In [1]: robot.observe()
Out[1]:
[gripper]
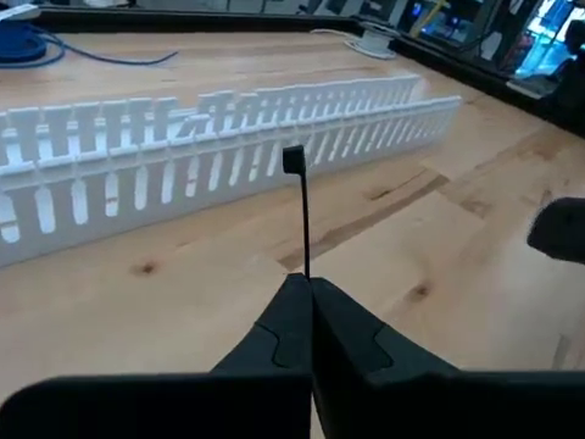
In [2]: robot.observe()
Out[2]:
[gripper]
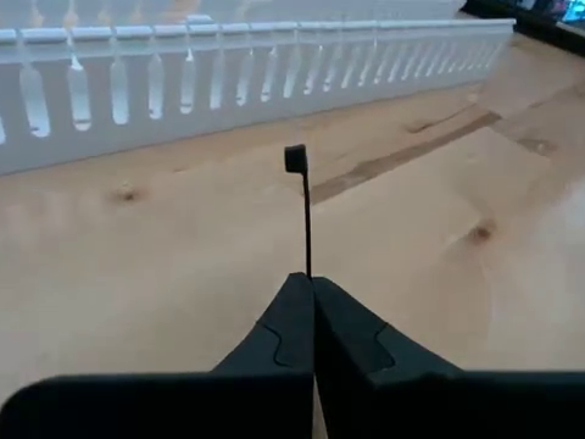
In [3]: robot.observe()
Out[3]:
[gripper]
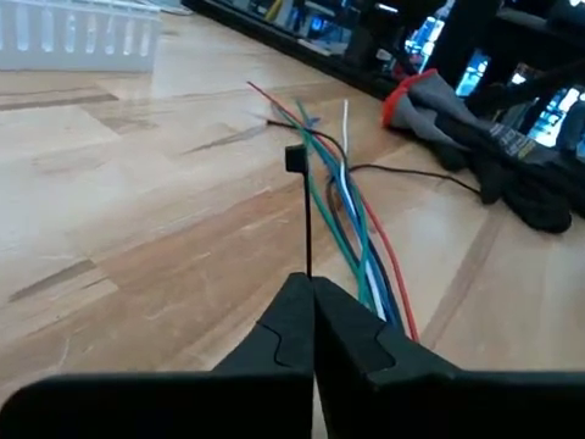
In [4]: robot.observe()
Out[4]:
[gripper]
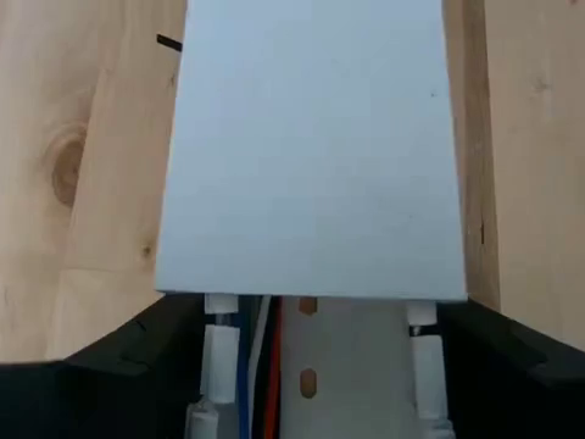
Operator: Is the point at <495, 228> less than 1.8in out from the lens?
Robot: No
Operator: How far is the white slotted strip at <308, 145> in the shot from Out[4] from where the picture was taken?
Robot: 3.0in
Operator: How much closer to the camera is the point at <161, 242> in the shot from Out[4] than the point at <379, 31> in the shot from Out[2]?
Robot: 5.6in
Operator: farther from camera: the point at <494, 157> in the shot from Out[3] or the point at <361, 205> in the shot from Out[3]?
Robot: The point at <494, 157> in the shot from Out[3]
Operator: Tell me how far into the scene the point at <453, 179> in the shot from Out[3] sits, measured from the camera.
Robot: 12.6in
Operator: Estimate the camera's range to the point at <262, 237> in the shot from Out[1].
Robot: 8.9in
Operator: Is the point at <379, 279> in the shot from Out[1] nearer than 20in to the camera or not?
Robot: Yes
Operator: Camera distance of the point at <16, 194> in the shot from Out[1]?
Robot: 6.0in
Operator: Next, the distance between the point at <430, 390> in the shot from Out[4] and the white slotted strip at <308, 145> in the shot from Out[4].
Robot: 2.2in
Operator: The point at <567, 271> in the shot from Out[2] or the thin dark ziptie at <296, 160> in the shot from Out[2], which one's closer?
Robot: The thin dark ziptie at <296, 160> in the shot from Out[2]
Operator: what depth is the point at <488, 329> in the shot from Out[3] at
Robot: 7.1in
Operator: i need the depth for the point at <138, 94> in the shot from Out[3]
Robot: 10.6in
